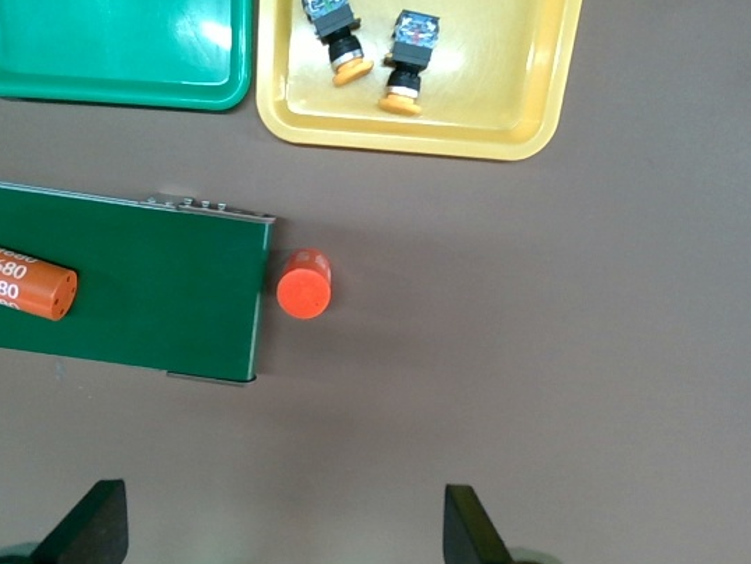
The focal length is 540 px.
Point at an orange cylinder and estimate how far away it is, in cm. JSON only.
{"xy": [17, 281], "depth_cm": 44.7}
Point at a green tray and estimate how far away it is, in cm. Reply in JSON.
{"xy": [131, 34], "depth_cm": 47.7}
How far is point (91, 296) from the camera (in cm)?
48.0
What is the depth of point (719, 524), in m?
0.63
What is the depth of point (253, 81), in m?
0.49
